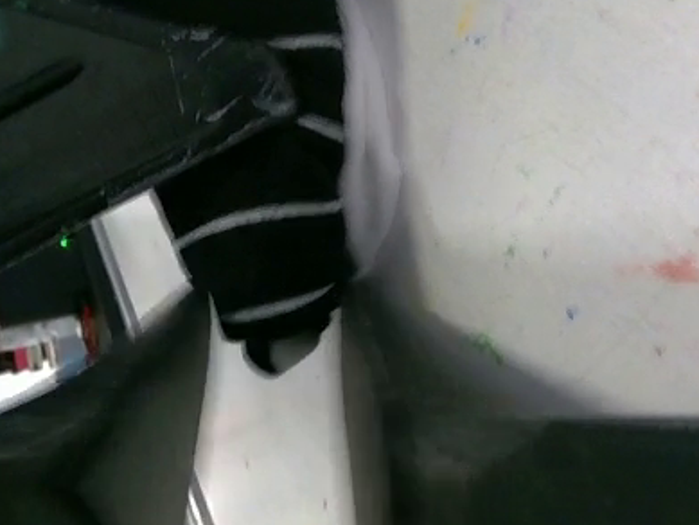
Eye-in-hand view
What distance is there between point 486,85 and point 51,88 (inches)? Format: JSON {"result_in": 2.9}
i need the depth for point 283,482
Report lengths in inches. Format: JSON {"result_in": 8.6}
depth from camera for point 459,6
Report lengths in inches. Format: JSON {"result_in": 4.1}
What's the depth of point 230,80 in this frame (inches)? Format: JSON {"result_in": 4.7}
